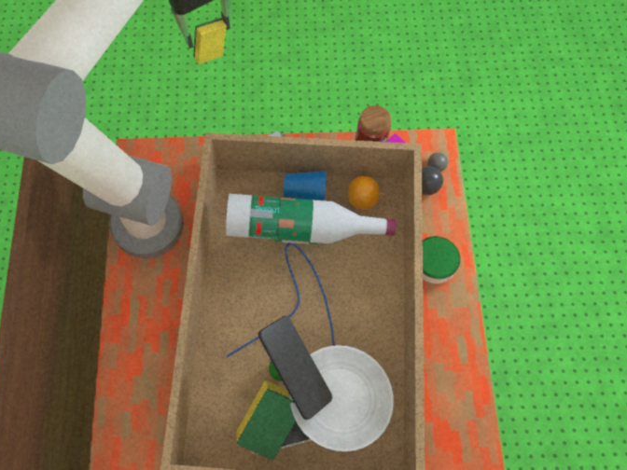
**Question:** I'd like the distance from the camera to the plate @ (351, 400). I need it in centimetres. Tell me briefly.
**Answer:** Approximately 108 centimetres.

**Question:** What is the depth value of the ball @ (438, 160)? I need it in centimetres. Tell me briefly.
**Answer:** Looks like 129 centimetres.

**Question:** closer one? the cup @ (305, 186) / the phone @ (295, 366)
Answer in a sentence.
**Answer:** That would be the phone.

